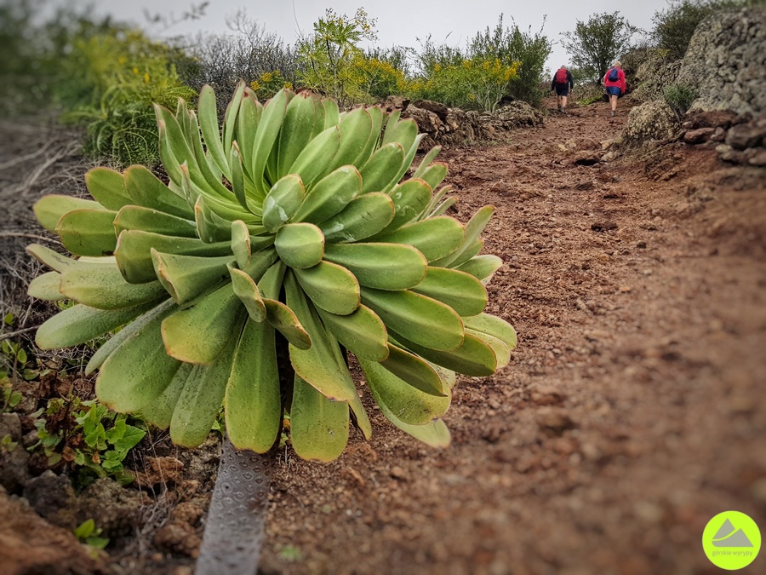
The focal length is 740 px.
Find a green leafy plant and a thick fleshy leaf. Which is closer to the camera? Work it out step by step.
Green leafy plant: at (86, 438), depth ≈ 71.3 cm
Thick fleshy leaf: at (254, 391), depth ≈ 63.7 cm
Depths: 63.7 < 71.3
Closer to the camera: thick fleshy leaf
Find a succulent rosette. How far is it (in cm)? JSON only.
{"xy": [273, 272], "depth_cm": 64.4}
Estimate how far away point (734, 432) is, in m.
0.35
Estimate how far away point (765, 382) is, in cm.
35.6
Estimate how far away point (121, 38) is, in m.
0.46
